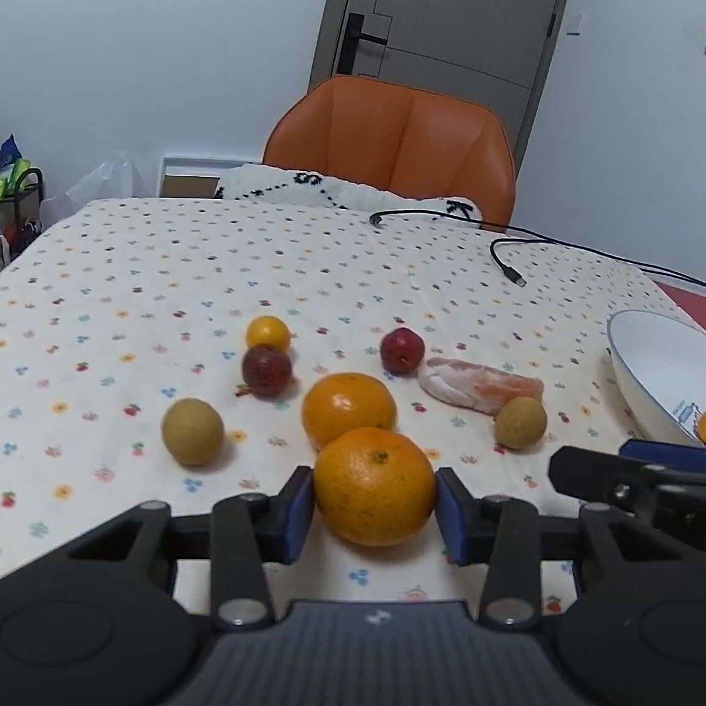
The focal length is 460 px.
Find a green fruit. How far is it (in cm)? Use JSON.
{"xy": [192, 431], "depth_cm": 16.5}
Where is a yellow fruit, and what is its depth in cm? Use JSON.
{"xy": [373, 478], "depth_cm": 13.5}
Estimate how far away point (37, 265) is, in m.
0.270
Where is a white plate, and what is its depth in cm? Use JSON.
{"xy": [674, 373], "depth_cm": 31.7}
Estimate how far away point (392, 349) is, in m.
0.247
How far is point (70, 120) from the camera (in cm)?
120.8
